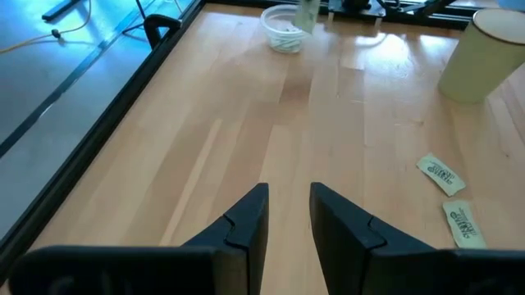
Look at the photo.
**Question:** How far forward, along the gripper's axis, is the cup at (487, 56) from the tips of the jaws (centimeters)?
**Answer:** 31

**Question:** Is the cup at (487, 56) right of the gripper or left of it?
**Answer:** right

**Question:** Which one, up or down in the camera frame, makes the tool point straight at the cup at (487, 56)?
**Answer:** up

